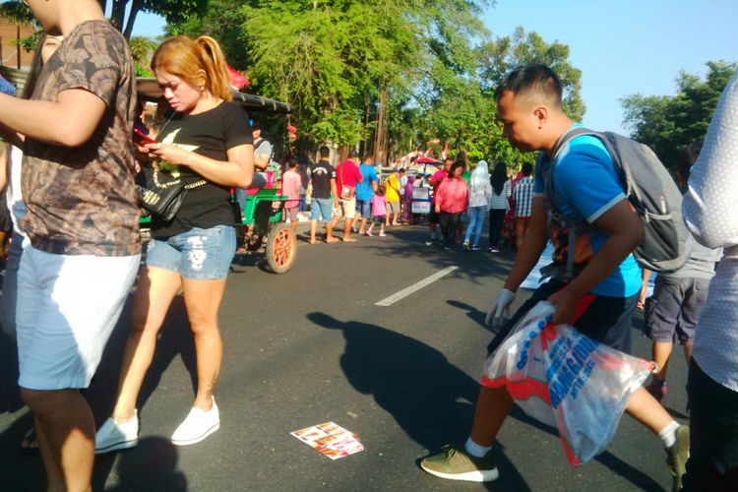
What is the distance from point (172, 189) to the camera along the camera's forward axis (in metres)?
2.84

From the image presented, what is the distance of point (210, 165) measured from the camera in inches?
111

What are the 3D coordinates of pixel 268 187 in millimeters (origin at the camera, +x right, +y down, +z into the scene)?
(-1359, -789, 8562)

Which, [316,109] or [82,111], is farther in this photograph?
[316,109]

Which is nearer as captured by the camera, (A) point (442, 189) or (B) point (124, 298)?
(B) point (124, 298)

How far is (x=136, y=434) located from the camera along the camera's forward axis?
3.00 m

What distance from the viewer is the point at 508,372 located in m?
2.52

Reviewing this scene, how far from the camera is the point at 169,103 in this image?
113 inches

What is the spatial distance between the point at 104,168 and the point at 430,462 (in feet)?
6.27

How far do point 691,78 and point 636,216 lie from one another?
56338 millimetres

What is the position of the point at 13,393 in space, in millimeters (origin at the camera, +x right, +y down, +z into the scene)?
(-1984, 820, 3543)

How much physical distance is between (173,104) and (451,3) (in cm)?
2597

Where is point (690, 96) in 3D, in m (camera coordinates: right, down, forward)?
(24.59, -11.41, 48.62)

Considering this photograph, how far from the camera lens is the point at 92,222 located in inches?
78.6

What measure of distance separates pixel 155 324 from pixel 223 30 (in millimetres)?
28175

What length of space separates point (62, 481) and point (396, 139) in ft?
165

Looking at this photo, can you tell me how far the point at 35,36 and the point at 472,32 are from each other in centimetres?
1738

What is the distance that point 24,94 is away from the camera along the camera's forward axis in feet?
7.12

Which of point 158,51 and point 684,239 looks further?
point 158,51

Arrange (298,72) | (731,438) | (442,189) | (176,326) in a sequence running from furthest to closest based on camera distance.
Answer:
(298,72) → (442,189) → (176,326) → (731,438)

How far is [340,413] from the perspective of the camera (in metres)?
3.59

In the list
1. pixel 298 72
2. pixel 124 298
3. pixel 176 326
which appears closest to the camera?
pixel 124 298

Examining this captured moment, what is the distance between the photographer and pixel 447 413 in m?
3.68
